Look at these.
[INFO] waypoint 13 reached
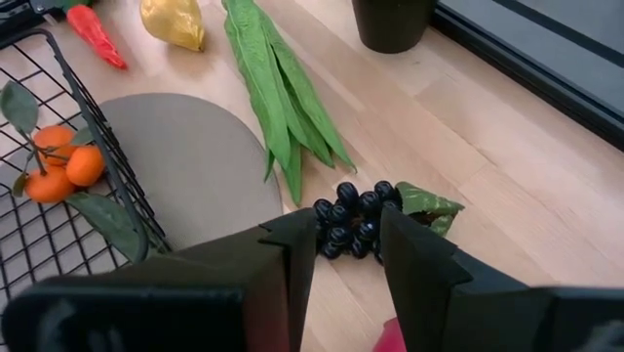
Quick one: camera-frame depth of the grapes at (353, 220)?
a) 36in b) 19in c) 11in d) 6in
c
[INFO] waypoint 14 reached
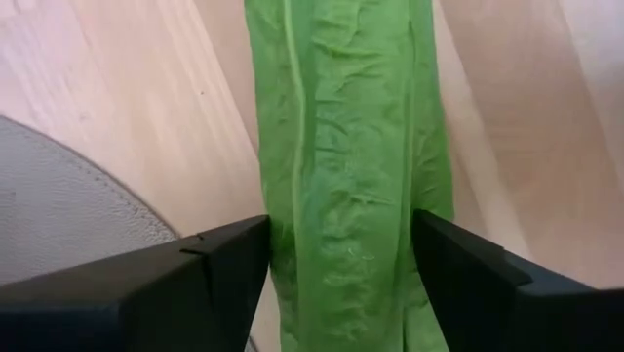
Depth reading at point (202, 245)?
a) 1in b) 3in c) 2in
b
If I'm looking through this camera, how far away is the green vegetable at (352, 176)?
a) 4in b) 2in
a
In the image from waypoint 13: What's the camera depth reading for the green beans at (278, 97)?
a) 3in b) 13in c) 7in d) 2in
b
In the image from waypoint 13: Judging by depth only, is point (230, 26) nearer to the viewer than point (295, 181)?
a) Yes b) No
b
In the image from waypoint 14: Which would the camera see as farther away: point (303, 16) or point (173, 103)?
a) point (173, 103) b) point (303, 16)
a
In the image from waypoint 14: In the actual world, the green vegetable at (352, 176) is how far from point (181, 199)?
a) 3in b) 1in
a
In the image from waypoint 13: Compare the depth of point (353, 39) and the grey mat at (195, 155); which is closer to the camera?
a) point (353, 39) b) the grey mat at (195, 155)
b
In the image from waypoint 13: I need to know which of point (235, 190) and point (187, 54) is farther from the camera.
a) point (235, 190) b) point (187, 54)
b
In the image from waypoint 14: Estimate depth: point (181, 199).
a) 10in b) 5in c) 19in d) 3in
b
